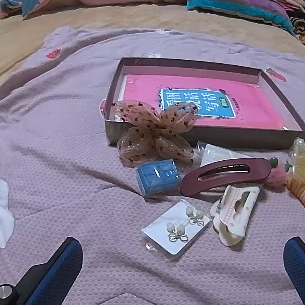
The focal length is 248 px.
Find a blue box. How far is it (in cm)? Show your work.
Pixel: (158, 178)
Endpoints: (137, 182), (180, 174)
Apparent span = sqrt((180 - 137)^2 + (182 - 174)^2) = 44 px
Physical span ≈ 4.7 cm
Distance = focal length * physical span / apparent span = 248 * 4.7 / 44 = 26.5 cm
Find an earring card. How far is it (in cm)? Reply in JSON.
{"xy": [176, 230], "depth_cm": 23.3}
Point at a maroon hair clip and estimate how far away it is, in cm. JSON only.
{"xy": [224, 170], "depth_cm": 28.2}
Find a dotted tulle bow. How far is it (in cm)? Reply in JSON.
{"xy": [156, 132], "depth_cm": 28.6}
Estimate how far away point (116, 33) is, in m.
0.60
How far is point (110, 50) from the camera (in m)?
0.53
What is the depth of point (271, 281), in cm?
21.8
